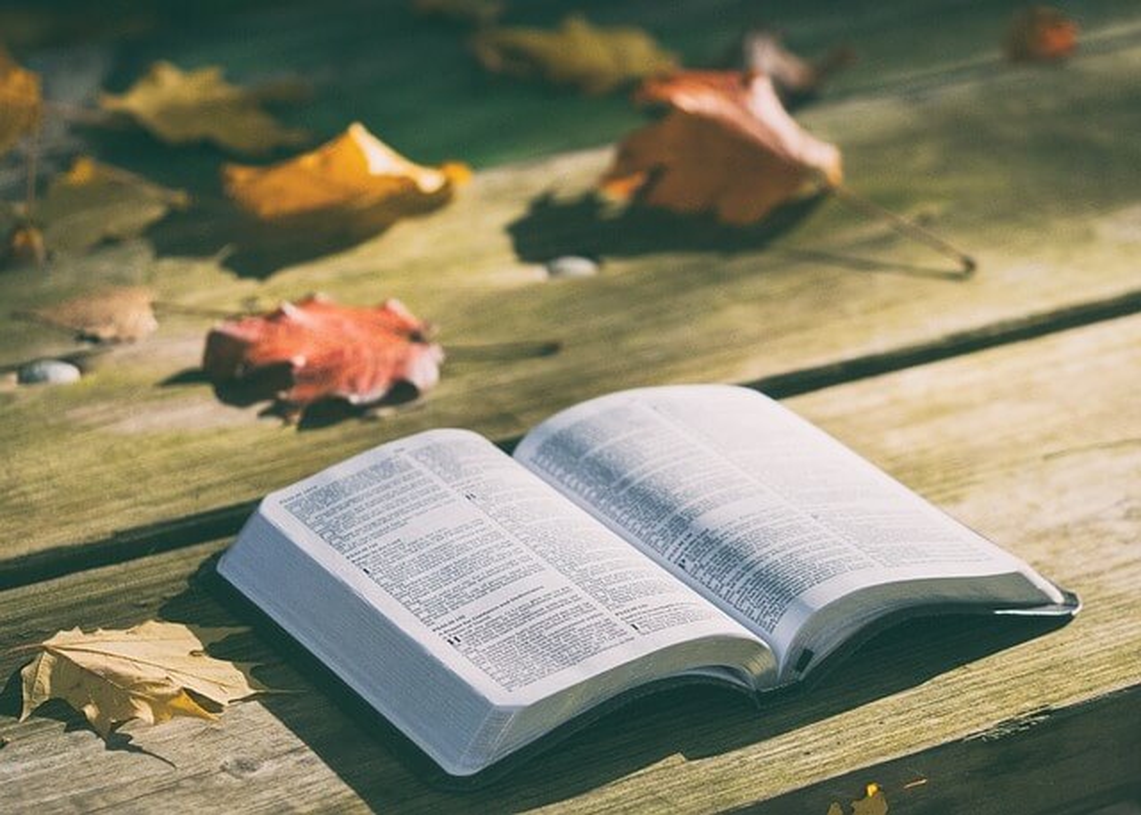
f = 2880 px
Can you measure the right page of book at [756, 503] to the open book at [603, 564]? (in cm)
Estimated: 6.0 cm.
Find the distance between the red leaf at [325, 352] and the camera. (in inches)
It's 39.6 in away.
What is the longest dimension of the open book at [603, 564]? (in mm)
Maybe 240 mm.
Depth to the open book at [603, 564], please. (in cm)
About 81.8 cm from the camera.
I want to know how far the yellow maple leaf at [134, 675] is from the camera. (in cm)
It's about 80.5 cm away.
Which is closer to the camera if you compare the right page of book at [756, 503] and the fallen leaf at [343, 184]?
It looks like the right page of book is nearer.
